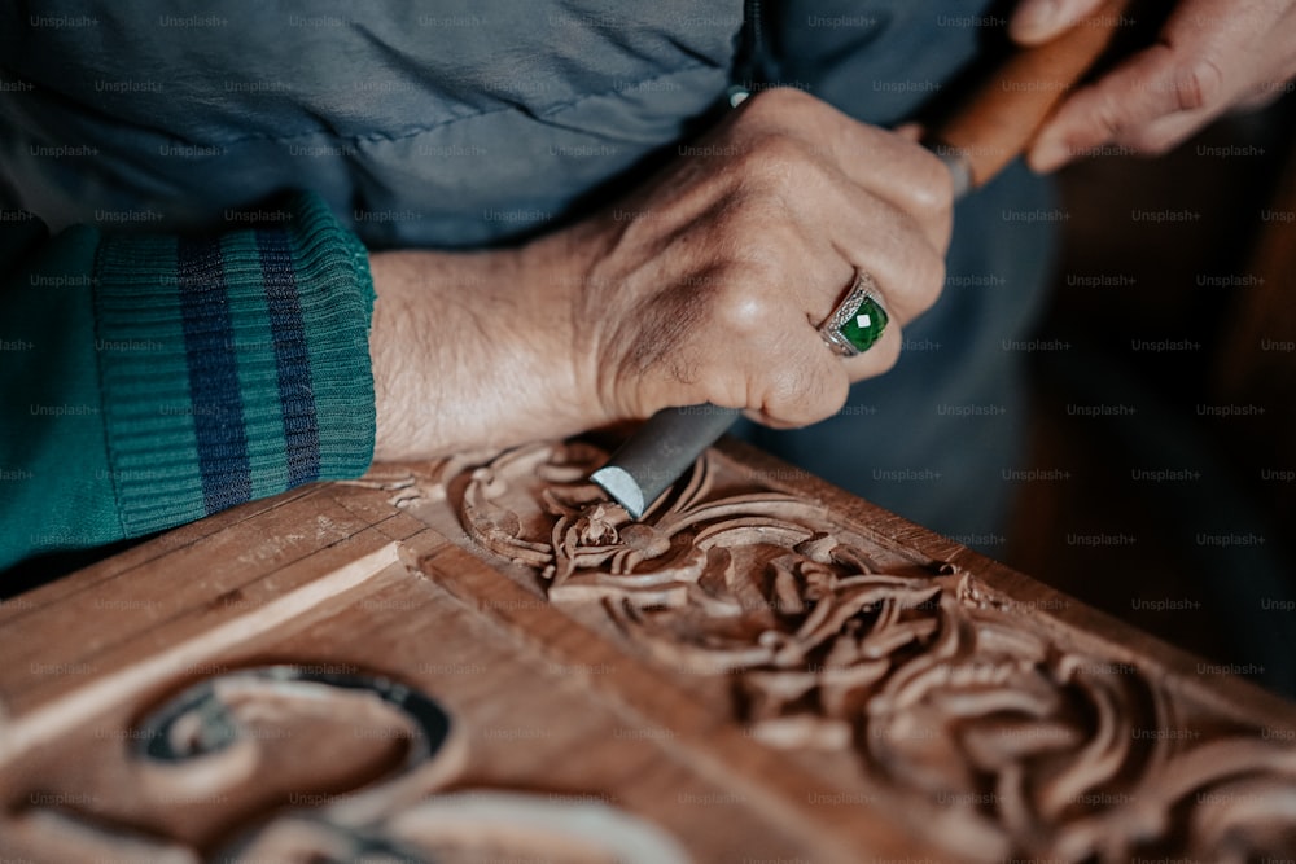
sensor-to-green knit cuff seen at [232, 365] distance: 40.2 centimetres.
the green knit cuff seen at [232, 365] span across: 10.1 centimetres.
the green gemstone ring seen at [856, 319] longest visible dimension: 2.7 centimetres.
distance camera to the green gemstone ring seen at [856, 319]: 43.8 centimetres.
